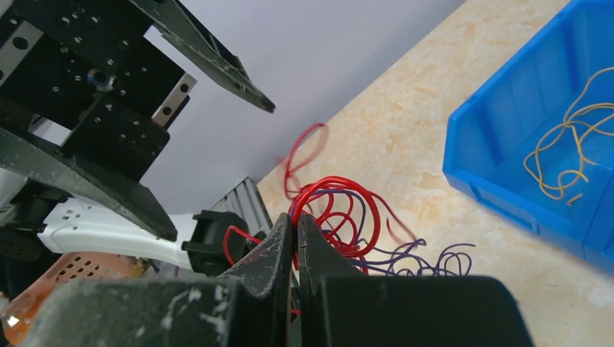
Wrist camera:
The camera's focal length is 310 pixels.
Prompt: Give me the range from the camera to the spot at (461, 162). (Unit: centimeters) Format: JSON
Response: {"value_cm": 36.1}

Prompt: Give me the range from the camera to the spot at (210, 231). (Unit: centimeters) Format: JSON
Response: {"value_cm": 42.3}

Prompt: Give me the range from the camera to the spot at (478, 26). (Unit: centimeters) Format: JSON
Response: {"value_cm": 60.6}

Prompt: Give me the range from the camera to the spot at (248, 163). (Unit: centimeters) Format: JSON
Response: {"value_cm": 75.1}

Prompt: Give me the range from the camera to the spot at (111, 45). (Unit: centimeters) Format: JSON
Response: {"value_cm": 17.7}

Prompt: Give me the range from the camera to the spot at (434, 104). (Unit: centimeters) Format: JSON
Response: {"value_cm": 54.1}

